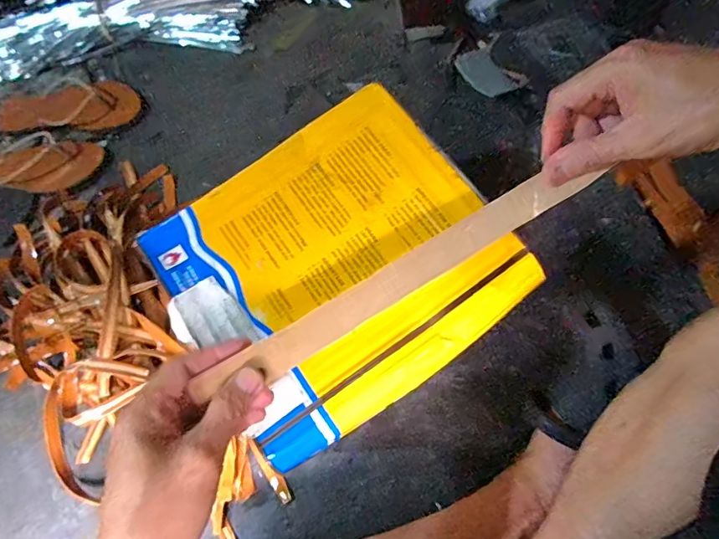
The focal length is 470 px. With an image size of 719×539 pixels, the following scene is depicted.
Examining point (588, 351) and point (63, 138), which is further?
point (63, 138)

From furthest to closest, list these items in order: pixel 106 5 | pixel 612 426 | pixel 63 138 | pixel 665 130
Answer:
pixel 106 5
pixel 63 138
pixel 612 426
pixel 665 130

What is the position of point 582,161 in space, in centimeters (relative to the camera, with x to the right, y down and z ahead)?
(15.0, -7.2, 32.3)

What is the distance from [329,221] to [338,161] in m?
0.055

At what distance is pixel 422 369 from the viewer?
0.371 m

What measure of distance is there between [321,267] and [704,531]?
372 millimetres

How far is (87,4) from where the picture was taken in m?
0.812

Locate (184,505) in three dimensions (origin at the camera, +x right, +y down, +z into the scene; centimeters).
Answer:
(-9.3, 12.5, 24.8)

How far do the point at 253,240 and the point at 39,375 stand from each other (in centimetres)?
39.8

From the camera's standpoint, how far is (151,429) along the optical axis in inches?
10.49

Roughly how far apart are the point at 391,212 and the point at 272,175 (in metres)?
0.110

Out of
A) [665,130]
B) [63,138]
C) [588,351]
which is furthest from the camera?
[63,138]

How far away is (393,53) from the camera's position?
2.515 feet

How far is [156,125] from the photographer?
76.8 cm

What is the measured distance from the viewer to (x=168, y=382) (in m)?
0.291

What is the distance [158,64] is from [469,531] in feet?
2.700

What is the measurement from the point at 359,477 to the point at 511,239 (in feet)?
1.093

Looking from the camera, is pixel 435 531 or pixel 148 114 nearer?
pixel 435 531

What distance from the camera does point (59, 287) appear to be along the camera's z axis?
0.599 metres

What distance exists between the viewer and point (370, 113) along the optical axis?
1.374 ft

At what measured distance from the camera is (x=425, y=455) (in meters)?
0.541

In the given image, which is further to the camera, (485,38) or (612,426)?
(485,38)

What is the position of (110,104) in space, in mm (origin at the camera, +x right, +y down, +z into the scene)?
(-407, -270, 757)
